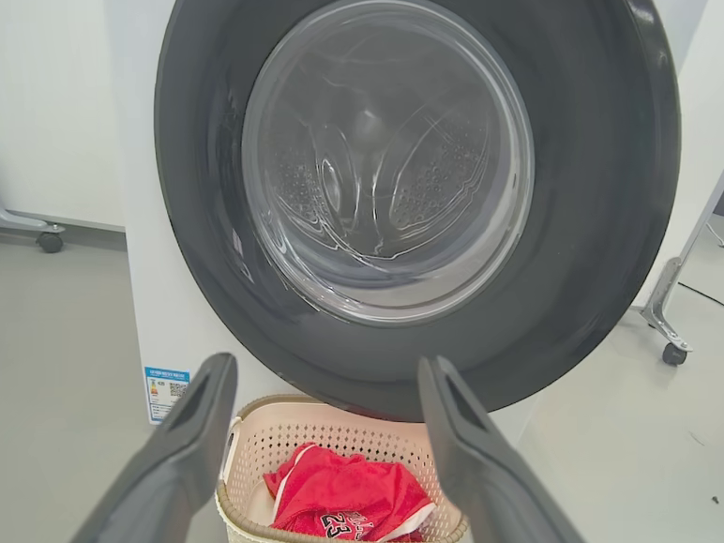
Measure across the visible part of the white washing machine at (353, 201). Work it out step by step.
Real size ~ 47.8 cm
Endpoints: (126, 201), (671, 201)
Apparent size = 671 - 126 = 545 px
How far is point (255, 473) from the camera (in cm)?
57.7
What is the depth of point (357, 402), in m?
0.460
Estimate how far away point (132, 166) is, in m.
0.458
